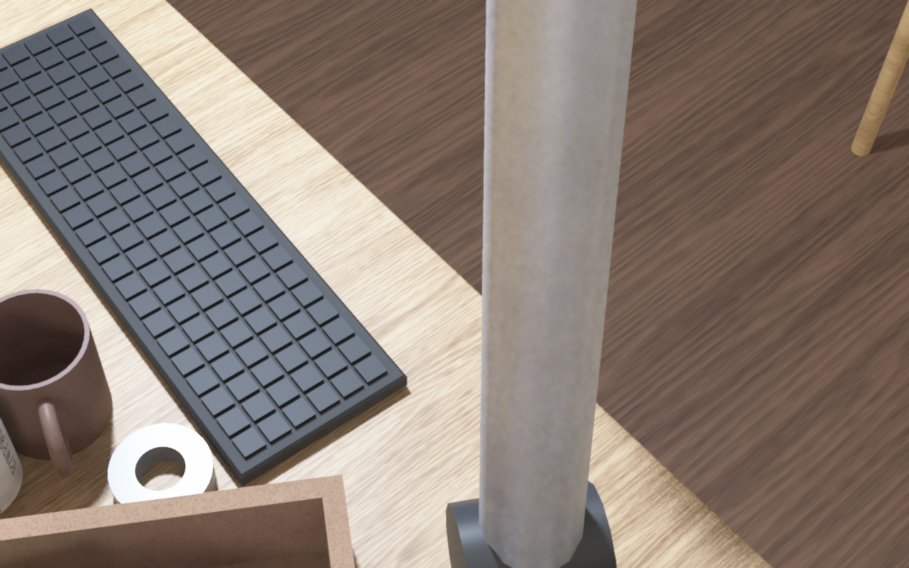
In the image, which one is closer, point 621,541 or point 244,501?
point 244,501

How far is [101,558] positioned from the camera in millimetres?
828

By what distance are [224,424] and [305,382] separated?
5.9cm

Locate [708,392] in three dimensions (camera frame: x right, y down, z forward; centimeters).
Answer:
(33.4, 14.3, 184.8)

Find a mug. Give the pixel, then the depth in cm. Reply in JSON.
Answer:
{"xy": [39, 356], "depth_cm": 93.2}

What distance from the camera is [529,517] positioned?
688 millimetres

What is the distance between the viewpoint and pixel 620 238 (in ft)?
6.546

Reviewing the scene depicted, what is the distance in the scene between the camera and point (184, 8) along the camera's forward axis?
2.242 meters

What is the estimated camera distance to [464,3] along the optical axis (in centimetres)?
226.9

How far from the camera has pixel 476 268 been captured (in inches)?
77.02

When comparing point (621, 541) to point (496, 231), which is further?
point (621, 541)

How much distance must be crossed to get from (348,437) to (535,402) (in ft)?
1.036

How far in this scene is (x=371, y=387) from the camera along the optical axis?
929 millimetres

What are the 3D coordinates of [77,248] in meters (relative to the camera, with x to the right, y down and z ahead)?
(-0.265, -0.025, 0.988)

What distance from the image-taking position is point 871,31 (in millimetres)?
2260

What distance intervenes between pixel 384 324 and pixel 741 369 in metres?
0.997

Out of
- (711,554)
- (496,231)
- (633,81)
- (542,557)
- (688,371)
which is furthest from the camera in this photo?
(633,81)

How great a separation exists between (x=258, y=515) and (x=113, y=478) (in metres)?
0.117
